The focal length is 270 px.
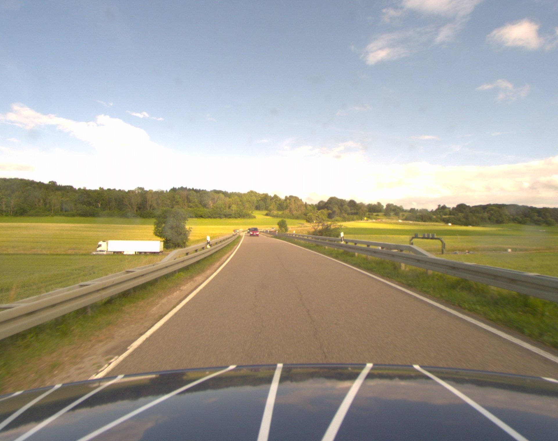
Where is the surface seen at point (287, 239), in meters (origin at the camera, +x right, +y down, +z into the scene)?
(1.07, 2.45, 34.14)

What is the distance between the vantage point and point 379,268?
923 cm

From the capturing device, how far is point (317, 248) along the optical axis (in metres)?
19.1

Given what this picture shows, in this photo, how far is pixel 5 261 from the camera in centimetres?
4818

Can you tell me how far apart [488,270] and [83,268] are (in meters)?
61.4

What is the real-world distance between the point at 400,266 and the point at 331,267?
3.80 m

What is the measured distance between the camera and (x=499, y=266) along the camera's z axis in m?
45.4

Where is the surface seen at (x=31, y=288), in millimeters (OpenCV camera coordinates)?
(-25979, 7134, 27659)

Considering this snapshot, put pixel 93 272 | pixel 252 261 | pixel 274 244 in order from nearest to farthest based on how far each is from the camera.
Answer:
pixel 252 261 < pixel 274 244 < pixel 93 272

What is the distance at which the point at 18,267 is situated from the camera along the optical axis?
140 feet

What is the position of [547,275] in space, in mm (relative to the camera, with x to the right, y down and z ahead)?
(35567, 7316, 34723)

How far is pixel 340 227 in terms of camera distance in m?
49.3

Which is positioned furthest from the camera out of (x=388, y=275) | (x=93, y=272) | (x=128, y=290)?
(x=93, y=272)

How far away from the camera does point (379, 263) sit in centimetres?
917

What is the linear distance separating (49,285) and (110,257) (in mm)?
27844

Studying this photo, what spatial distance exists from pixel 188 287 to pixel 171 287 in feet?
1.55

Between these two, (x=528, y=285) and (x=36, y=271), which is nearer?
(x=528, y=285)

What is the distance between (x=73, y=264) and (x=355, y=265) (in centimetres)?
5324

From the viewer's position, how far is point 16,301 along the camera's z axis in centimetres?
2244

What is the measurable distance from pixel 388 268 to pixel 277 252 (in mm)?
9208

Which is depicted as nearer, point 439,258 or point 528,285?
point 528,285

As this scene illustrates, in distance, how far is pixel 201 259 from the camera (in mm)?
10395

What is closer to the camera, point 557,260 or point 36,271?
point 36,271
